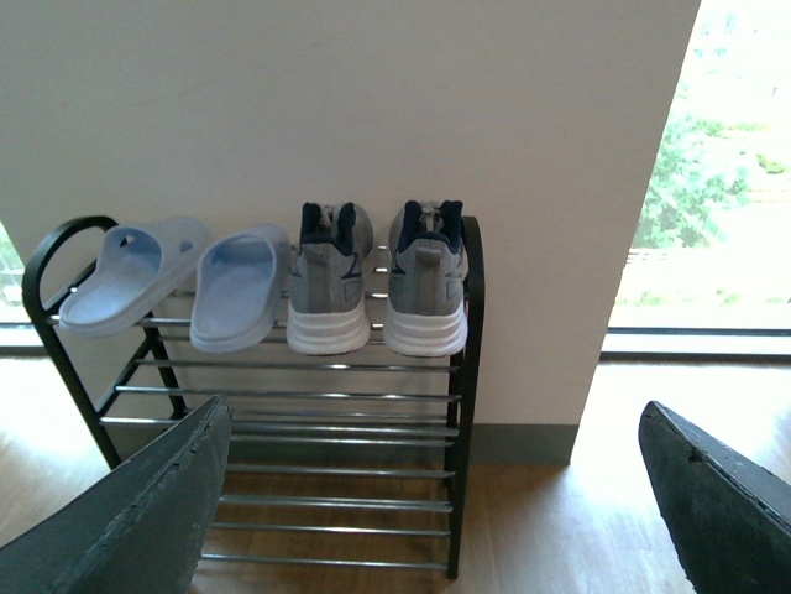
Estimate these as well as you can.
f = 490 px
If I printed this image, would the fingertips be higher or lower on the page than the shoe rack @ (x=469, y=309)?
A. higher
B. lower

B

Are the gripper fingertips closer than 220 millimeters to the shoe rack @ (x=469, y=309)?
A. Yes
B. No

B

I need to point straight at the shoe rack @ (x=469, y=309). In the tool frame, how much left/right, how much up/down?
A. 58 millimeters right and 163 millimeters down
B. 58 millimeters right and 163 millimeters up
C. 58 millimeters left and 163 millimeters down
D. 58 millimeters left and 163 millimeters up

A

